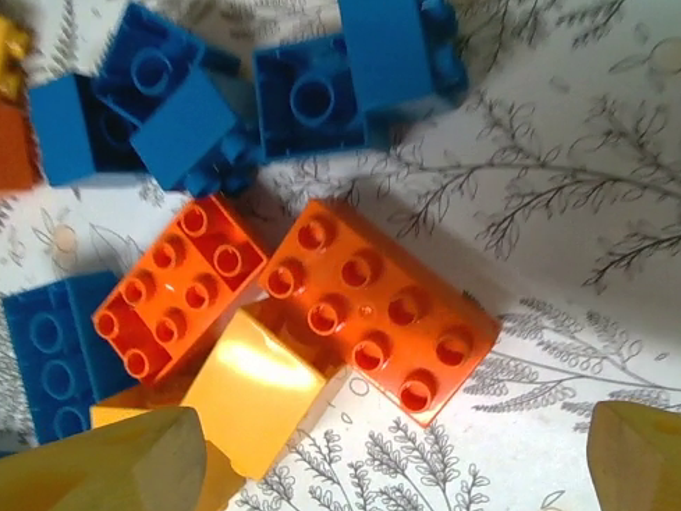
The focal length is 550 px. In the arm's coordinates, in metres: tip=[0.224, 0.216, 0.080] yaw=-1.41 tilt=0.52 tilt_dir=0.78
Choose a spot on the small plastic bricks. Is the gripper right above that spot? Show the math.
Small plastic bricks: at (379, 307)
Spot straight below the gripper: (453, 356)
Gap right in the image ≈ -0.020 m
Gap up in the image ≈ 0.012 m
Image right, in the arm's axes = (cos(yaw), sin(yaw)) = (cos(-1.41), sin(-1.41)) = (0.160, -0.987)
Image up, in the arm's axes = (-sin(yaw), cos(yaw)) = (0.987, 0.160)
Move = gap right · image right + gap up · image up = -0.020 · (0.160, -0.987) + 0.012 · (0.987, 0.160) = (0.009, 0.022) m
Goal = tip + move = (0.224, 0.216) + (0.009, 0.022) = (0.233, 0.238) m
Distance to move = √(0.009² + 0.022²) = 0.024 m
Lined up (within 0.02 m)? 0.024 ≥ 0.02, so no
